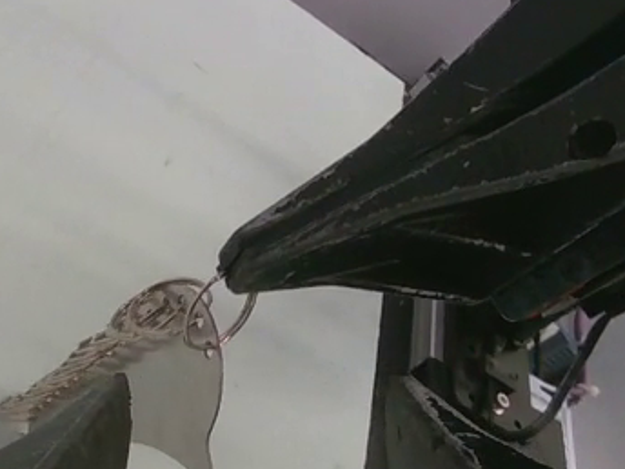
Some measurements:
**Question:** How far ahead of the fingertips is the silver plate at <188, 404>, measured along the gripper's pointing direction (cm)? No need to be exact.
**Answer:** 2 cm.

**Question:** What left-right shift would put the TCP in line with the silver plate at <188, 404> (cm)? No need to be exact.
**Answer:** Left 2 cm.

